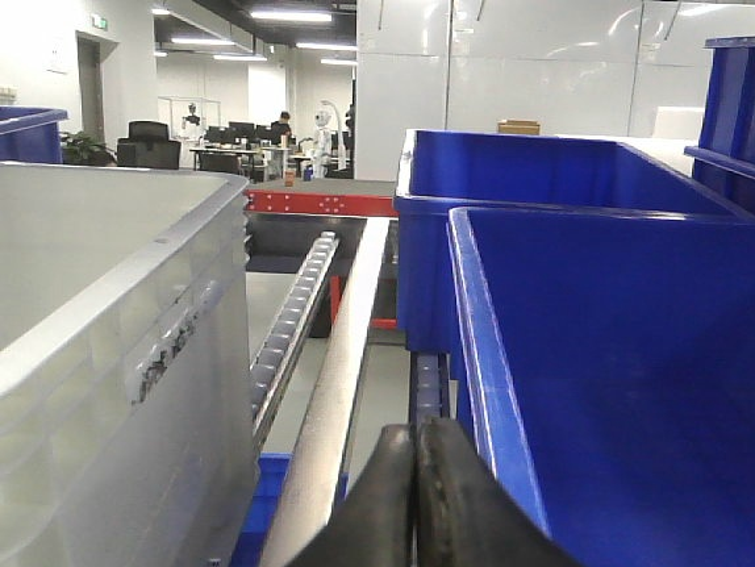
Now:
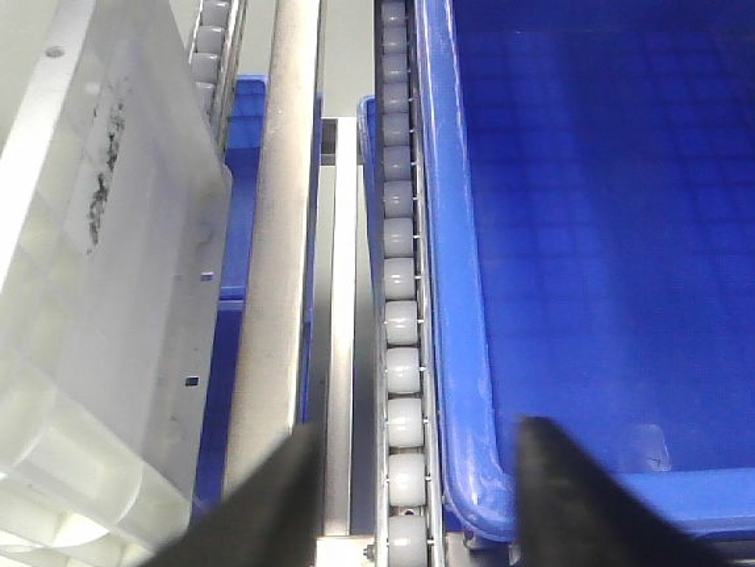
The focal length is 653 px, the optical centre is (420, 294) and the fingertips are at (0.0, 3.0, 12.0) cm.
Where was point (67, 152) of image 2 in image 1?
[145, 308]
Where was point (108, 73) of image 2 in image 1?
[193, 285]
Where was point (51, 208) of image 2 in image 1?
[120, 334]
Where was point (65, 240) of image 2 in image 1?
[119, 374]
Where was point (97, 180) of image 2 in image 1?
[160, 354]
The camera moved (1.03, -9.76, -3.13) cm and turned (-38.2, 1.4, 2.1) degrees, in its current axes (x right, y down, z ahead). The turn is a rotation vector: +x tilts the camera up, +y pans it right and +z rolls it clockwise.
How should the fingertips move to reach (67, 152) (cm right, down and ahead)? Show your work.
Same point in image 1: (145, 308)
Lens distortion: small
Without the rotation = (145, 308) rotated by (38.2, -1.4, -2.1) degrees = (46, -186)
Parallax in y = -186 - 152 = -338 px
Pixels from centre = -186 - 294 = -480 px
Depth = (focal length * move down - pixels from centre * move ahead) / parallax = (653 * (-9.76) - (-480) * (-3.13)) / (-338) = (-6373.28 - 1502.4) / (-338) = -7875.68 / (-338) = 23.3 cm
Right of the camera: about -12.4 cm
Down from the camera: about -5.0 cm
Offset = (right, down, depth) - fingertips = (-12.4, -5.0, 23.3) - (0.0, 3.0, 12.0) = (-12.4, -8.0, 11.3) cm
Between the fingers? no
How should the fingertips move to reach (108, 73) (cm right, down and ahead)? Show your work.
Same point in image 1: (193, 285)
Lens distortion: small
Without the rotation = (193, 285) rotated by (38.2, -1.4, -2.1) degrees = (97, -225)
Parallax in y = -225 - 73 = -298 px
Pixels from centre = -225 - 294 = -519 px
Depth = (focal length * move down - pixels from centre * move ahead) / parallax = (653 * (-9.76) - (-519) * (-3.13)) / (-298) = (-6373.28 - 1624.47) / (-298) = -7997.75 / (-298) = 26.8 cm
Right of the camera: about -12.6 cm
Down from the camera: about -9.0 cm
Offset = (right, down, depth) - fingertips = (-12.6, -9.0, 26.8) - (0.0, 3.0, 12.0) = (-12.6, -12.0, 14.8) cm
Between the fingers? no
